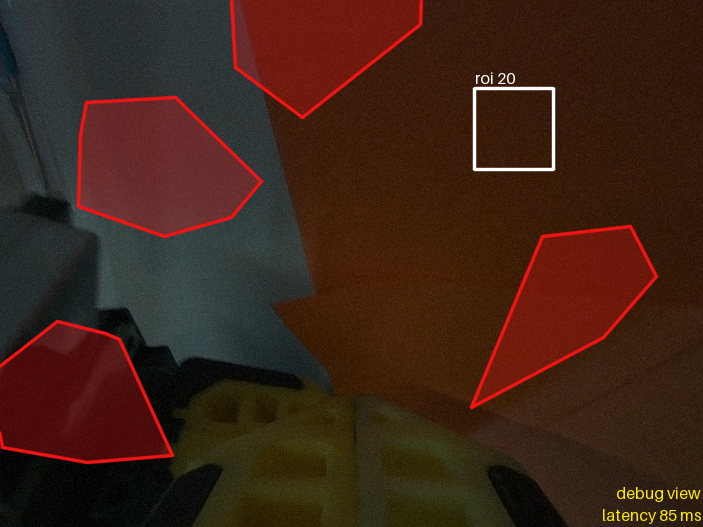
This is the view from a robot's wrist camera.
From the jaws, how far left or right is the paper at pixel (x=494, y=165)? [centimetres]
2.6 cm to the right.

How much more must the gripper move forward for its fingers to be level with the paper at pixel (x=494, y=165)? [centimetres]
About 1.2 cm.

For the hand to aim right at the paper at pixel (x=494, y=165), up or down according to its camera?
Up.

